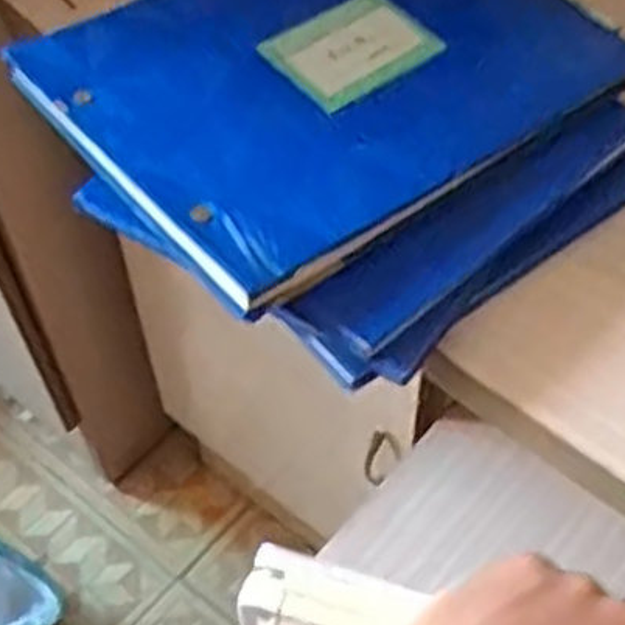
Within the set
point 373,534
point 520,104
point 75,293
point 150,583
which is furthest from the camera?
point 150,583

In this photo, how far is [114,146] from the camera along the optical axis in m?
0.52

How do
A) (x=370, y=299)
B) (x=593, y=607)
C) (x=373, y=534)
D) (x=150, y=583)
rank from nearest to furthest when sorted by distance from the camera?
(x=593, y=607) → (x=370, y=299) → (x=373, y=534) → (x=150, y=583)

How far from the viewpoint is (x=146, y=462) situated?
116.5cm

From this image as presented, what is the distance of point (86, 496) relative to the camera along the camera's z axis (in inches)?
45.84

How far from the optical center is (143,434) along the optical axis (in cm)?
115.0

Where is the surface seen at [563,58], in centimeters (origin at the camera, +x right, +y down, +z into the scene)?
(13.3, -13.5, 56.2)

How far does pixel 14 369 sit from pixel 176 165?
1.09 meters

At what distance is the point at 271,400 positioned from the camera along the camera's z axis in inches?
43.45

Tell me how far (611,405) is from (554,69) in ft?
0.61

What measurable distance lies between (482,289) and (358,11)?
0.567 ft

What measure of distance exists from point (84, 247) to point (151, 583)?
0.36m

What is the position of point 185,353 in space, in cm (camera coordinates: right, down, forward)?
(-12.3, 4.1, 105.0)

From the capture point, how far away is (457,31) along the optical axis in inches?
22.69

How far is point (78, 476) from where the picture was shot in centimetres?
117.2

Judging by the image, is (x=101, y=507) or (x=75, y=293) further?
(x=101, y=507)

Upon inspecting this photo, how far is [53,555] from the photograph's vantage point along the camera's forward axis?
44.16 inches

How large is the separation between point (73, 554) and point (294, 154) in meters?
0.75

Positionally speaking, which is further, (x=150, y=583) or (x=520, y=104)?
(x=150, y=583)

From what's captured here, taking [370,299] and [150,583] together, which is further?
[150,583]

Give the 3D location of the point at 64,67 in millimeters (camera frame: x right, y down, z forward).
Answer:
(-121, -120, 539)

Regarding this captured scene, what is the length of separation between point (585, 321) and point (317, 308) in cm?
13.4

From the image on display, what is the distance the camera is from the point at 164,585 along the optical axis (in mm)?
1101
